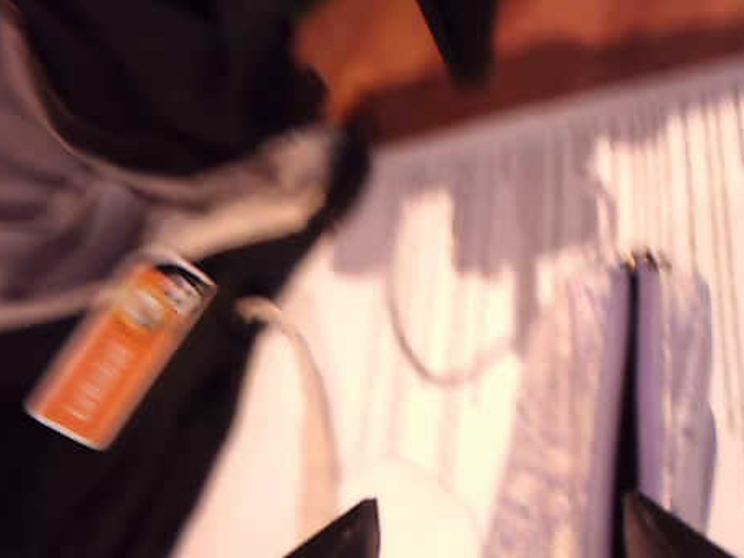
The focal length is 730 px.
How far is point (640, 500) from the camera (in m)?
0.128
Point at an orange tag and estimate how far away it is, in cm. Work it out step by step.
Location: (119, 350)
Endpoints: (61, 433), (183, 259)
Apparent size = sqrt((183 - 61)^2 + (433 - 259)^2) = 213 px
Real size ≈ 10.2 cm
Depth = focal length * real size / apparent size = 730 * 10.2 / 213 = 35.0 cm
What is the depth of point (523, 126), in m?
0.352
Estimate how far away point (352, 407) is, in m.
0.319
